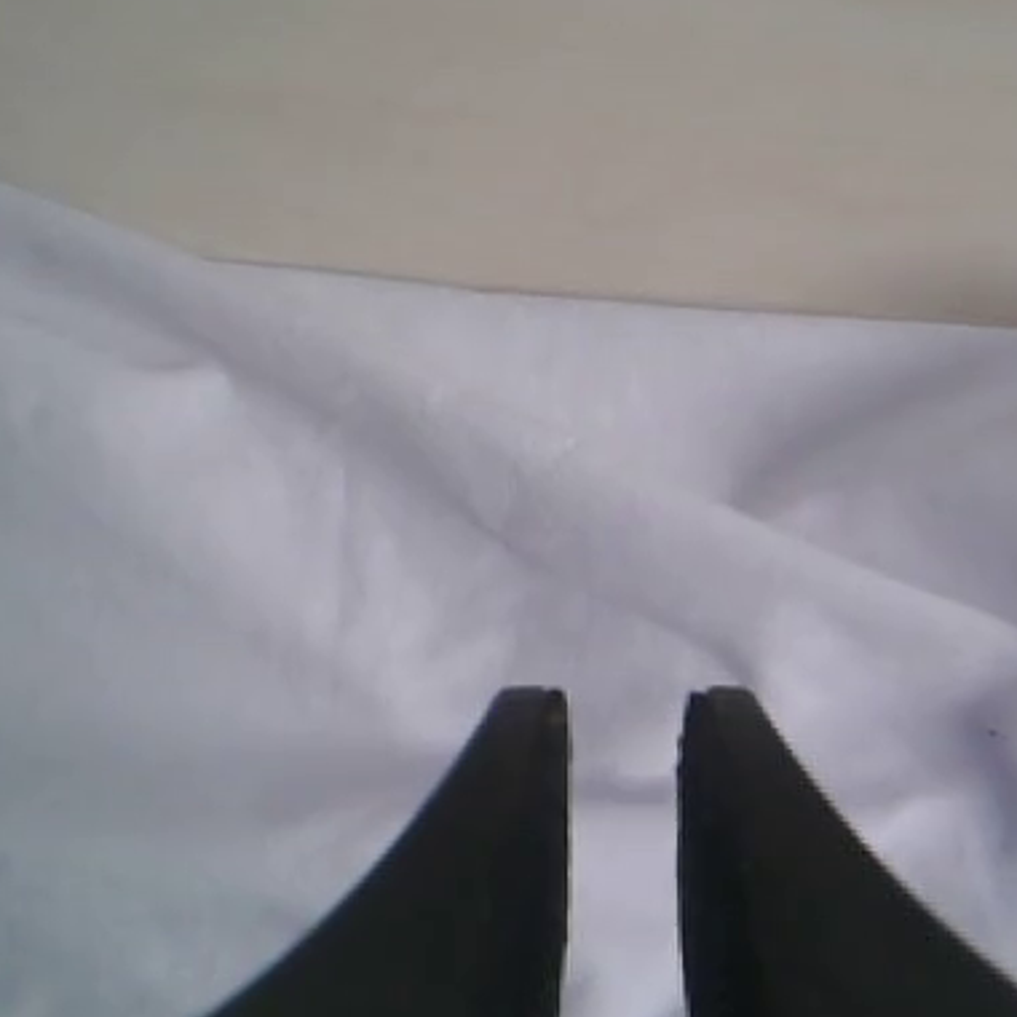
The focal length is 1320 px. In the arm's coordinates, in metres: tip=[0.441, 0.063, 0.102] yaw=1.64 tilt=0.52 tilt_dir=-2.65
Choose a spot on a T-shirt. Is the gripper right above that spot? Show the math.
T-shirt: at (309, 525)
Spot straight below the gripper: (766, 672)
Error right in the image: about -0.094 m
Error up in the image: about 0.027 m
Image right, in the arm's axes = (cos(yaw), sin(yaw)) = (cos(1.64), sin(1.64)) = (-0.069, 0.998)
Image up, in the arm's axes = (-sin(yaw), cos(yaw)) = (-0.998, -0.069)
Move = error right * image right + error up * image up = -0.094 * (-0.069, 0.998) + 0.027 * (-0.998, -0.069) = (-0.020, -0.096) m
New position = tip + move = (0.441, 0.063) + (-0.020, -0.096) = (0.421, -0.033) m
Length of the move = sqrt((-0.020)^2 + (-0.096)^2) = 0.098 m
Lined up (within 0.02 m)? 0.098 >= 0.02, so no
